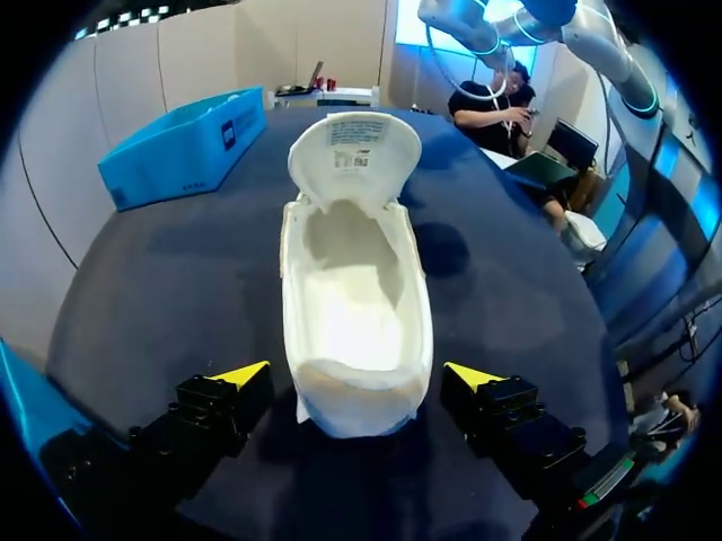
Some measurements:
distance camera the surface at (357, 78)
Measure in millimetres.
1622 mm
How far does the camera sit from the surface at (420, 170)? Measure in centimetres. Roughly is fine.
42 cm
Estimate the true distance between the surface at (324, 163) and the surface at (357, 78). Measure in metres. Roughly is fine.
2.28 m
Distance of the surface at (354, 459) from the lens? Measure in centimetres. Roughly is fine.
14 cm
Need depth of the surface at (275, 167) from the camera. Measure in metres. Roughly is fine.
0.40 m
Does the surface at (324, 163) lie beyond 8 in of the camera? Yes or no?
no
